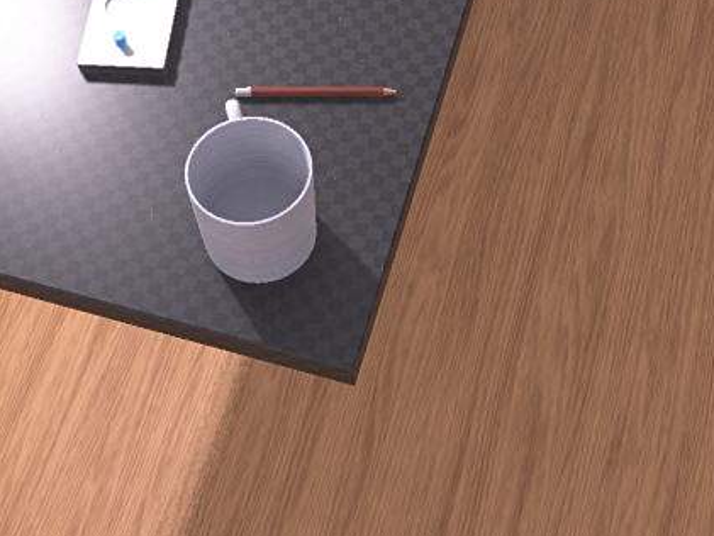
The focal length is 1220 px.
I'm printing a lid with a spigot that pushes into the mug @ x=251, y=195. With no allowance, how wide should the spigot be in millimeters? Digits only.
85
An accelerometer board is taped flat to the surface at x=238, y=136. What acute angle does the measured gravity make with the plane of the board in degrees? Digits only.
1
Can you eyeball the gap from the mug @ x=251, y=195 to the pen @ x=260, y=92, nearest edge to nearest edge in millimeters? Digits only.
56
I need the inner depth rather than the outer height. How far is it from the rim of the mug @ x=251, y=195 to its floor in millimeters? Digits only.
82
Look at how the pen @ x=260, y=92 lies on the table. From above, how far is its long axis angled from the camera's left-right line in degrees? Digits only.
1
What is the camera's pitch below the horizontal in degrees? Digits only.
62
